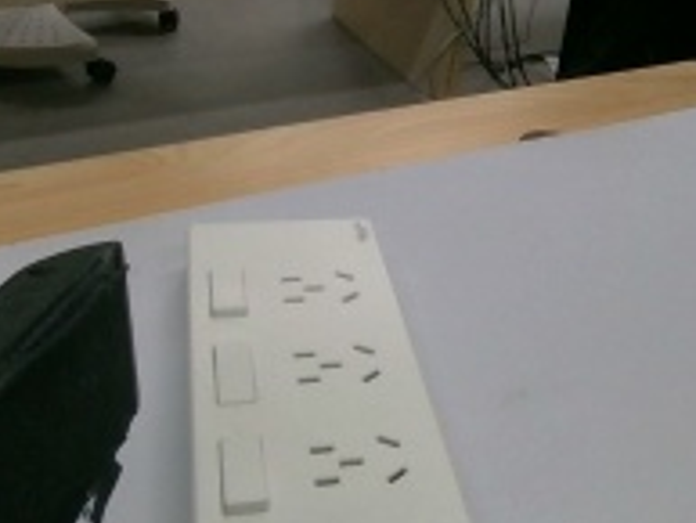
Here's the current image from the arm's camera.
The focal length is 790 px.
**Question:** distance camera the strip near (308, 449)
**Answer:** 26.8 cm.

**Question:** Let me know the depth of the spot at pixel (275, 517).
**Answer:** 24.7 cm.

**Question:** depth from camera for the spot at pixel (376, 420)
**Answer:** 28.0 cm.

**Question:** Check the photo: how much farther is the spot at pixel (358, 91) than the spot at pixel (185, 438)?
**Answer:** 158.8 cm.

